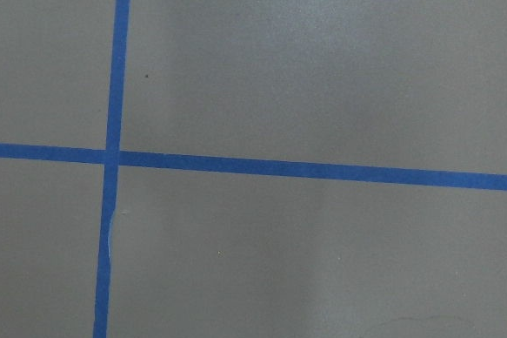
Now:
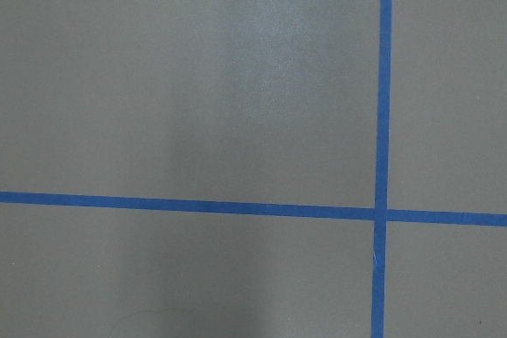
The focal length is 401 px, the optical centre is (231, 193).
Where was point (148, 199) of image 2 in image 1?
[404, 169]
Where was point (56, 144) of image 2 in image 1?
[274, 91]
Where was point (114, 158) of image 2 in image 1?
[356, 113]
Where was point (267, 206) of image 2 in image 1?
out of view
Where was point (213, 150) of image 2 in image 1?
[497, 103]
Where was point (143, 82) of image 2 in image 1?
[398, 5]
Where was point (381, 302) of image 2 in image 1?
out of view
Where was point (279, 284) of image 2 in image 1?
out of view
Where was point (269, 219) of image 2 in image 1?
out of view
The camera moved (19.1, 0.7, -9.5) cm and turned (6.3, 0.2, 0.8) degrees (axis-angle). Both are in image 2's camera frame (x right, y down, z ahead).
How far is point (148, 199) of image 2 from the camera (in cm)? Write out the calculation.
Match in image 1: (404, 169)
Lens distortion: small
Without the rotation = (404, 169) rotated by (-6.3, -0.2, -0.8) degrees = (402, 211)
Shift in x = 402 − 148 = 254 px
Pixels from centre = 402 − 231 = 171 px
Depth = (focal length × move right − pixels from centre × move ahead) ÷ shift = (401 × 19.1 − 171 × (-9.5)) ÷ 254 = (7659.1 − (-1624.5)) ÷ 254 = 9283.6 ÷ 254 = 36.5 cm
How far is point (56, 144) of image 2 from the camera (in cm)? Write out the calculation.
Match in image 1: (274, 91)
Lens distortion: small
Without the rotation = (274, 91) rotated by (-6.3, -0.2, -0.8) degrees = (271, 136)
Shift in x = 271 − 56 = 215 px
Pixels from centre = 271 − 231 = 40 px
Depth = (focal length × move right − pixels from centre × move ahead) ÷ shift = (401 × 19.1 − 40 × (-9.5)) ÷ 215 = (7659.1 − (-380)) ÷ 215 = 8039.1 ÷ 215 = 37.4 cm
